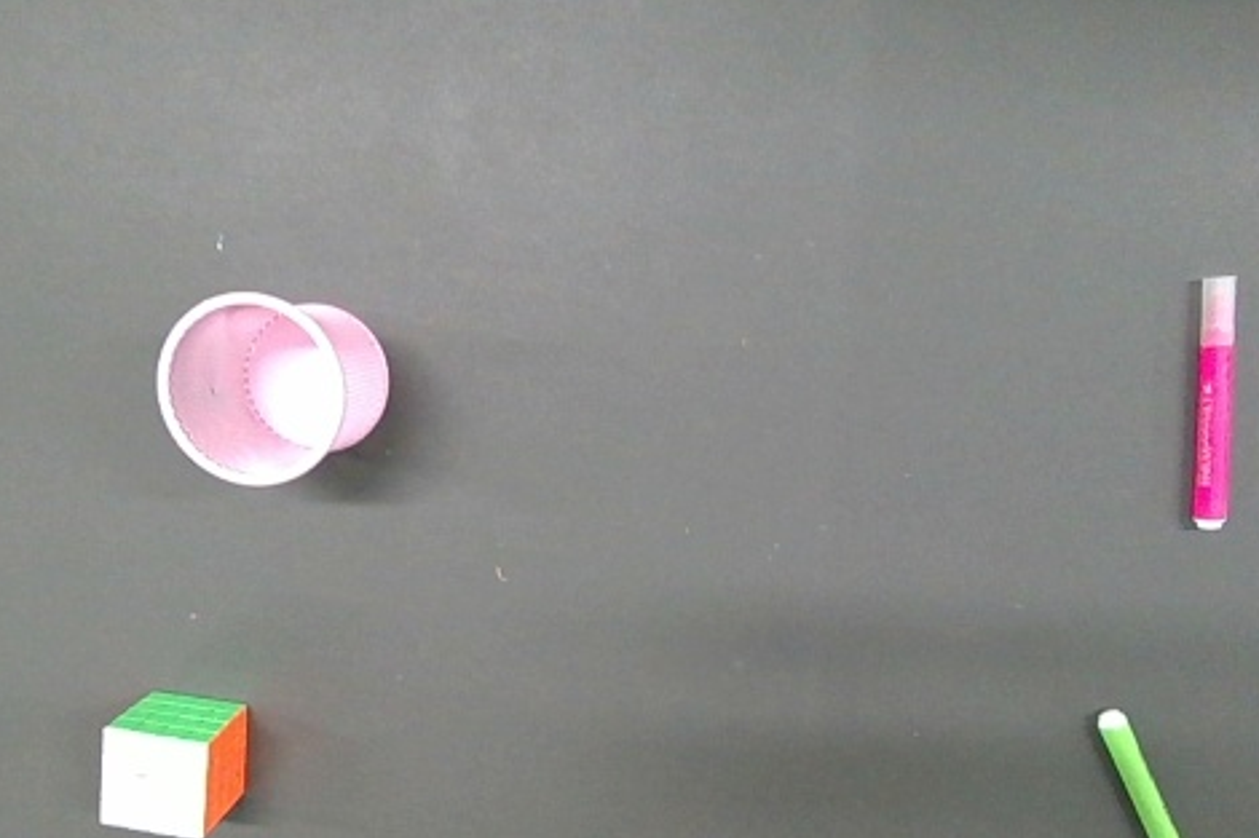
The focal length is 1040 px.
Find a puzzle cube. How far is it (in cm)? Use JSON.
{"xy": [178, 745], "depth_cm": 57.1}
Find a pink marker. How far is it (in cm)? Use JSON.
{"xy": [1212, 448], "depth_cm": 54.5}
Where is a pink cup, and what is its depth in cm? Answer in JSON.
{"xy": [271, 384], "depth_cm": 58.1}
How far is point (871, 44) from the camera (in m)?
0.522
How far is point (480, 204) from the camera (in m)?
0.554
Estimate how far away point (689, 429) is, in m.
0.572
